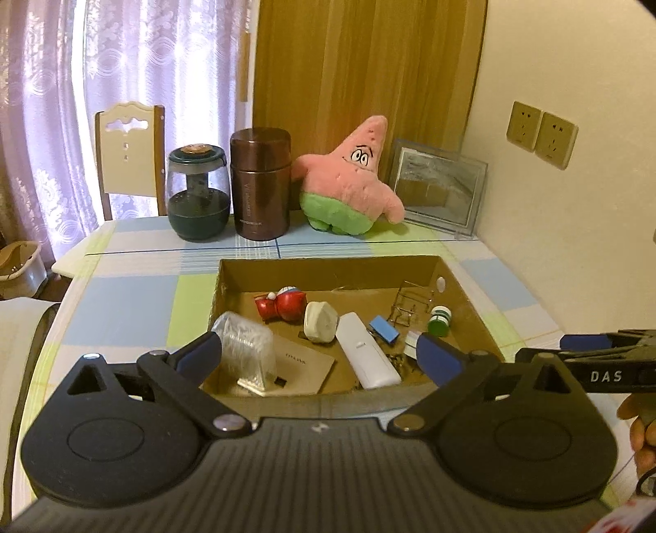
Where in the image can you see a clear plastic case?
(246, 353)

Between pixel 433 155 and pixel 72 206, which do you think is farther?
pixel 72 206

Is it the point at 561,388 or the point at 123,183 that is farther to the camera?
the point at 123,183

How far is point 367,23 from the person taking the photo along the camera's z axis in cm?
45.2

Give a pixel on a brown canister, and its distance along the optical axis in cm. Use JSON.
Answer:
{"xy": [260, 185], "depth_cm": 50.5}

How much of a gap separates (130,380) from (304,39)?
581 millimetres

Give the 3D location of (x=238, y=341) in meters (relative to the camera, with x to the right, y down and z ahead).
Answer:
(-0.077, 0.076, 0.276)

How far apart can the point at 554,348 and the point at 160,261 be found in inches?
27.20

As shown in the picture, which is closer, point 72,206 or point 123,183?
point 123,183

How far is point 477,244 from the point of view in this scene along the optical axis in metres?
0.627

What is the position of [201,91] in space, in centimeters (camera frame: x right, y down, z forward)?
(-52.5, -75.4, 114.5)

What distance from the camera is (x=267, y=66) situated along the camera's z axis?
0.473m

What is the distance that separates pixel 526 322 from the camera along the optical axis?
1.430 feet

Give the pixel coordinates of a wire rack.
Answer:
[409,304]

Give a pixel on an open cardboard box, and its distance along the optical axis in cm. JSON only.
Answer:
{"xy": [328, 263], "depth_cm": 43.5}

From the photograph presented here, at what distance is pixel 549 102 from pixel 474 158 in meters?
0.254

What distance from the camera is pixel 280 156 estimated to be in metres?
0.496

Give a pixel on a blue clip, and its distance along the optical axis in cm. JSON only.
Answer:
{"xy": [383, 328], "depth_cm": 38.3}

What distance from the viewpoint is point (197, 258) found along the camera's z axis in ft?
1.632

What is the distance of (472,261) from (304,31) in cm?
55.2

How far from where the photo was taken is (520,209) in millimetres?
519

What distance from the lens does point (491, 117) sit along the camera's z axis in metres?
0.551

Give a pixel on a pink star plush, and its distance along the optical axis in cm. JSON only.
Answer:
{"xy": [348, 185], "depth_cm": 52.4}
